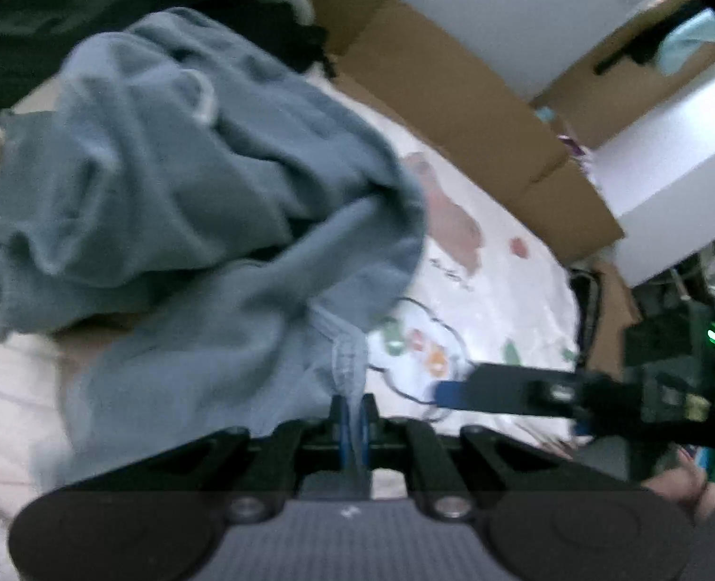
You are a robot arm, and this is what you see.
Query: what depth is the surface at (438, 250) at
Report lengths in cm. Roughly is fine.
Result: roughly 51 cm
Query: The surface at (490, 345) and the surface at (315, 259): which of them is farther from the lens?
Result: the surface at (490, 345)
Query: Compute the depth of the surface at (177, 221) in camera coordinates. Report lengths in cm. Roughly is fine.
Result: roughly 17 cm
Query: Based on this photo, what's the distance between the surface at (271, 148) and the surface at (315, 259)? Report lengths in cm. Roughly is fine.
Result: roughly 10 cm
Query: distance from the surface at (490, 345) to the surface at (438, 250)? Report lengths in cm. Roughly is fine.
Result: roughly 16 cm
